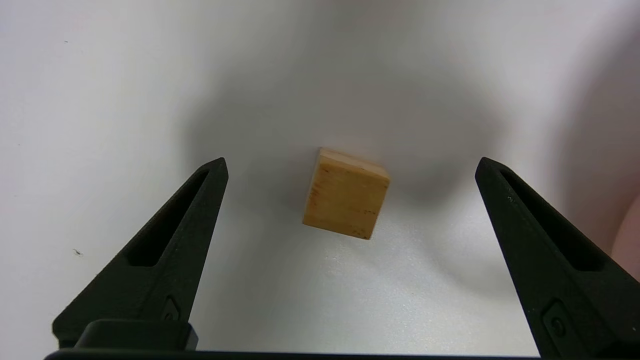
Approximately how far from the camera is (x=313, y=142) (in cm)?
13.3

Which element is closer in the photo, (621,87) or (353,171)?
(353,171)

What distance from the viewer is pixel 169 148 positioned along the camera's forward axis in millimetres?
132

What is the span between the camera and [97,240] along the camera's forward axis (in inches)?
5.53

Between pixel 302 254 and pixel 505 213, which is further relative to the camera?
pixel 302 254

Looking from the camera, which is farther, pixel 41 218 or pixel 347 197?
pixel 41 218

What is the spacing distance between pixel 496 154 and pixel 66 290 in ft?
0.66

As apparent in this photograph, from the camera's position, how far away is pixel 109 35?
0.12m

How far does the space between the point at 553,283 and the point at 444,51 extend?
90 millimetres

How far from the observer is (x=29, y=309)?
0.15 metres

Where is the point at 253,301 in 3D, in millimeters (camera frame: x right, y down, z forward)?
(-32, 56, 150)

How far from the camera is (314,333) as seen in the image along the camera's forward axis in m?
0.15

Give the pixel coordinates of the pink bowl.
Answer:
[633, 240]

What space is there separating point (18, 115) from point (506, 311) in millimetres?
229

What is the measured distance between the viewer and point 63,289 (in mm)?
146

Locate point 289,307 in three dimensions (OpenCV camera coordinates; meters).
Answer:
(-0.015, 0.059, 0.151)

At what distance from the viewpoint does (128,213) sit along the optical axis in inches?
5.43

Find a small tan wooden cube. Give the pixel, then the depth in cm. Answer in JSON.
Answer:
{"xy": [346, 194], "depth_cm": 11.2}
